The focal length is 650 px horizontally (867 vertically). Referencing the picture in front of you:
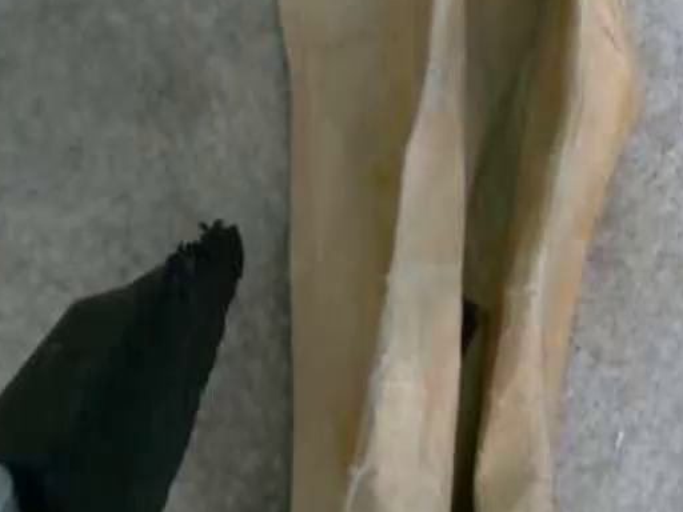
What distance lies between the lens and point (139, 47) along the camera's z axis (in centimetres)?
14.1

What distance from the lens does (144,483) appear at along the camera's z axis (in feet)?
0.305

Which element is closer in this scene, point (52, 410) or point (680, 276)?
point (52, 410)

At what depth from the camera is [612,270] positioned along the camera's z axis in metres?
0.178

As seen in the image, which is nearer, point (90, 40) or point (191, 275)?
point (191, 275)

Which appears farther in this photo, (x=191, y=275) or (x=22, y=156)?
(x=22, y=156)

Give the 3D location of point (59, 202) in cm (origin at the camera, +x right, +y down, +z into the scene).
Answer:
(-5.5, -0.8, 14.1)

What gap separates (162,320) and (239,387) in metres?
0.057

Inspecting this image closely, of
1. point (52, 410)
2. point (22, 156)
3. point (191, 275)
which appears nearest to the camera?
point (52, 410)

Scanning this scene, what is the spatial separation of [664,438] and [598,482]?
26 mm

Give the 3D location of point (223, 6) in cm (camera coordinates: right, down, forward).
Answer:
(-2.4, -4.0, 14.4)

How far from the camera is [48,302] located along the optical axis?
14.2cm

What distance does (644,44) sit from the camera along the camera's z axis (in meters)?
0.173

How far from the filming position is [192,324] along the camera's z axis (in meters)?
0.108

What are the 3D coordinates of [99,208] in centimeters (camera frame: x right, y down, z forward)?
(-4.8, -0.7, 14.3)

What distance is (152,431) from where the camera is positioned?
9.5cm

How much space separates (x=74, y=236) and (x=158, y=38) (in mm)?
35

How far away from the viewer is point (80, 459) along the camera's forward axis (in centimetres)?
7.8

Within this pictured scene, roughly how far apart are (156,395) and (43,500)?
24 millimetres

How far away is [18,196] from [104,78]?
2.4 cm

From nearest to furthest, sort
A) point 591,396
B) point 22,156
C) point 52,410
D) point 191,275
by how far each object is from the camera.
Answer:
point 52,410
point 191,275
point 22,156
point 591,396

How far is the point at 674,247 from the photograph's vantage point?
0.183 meters
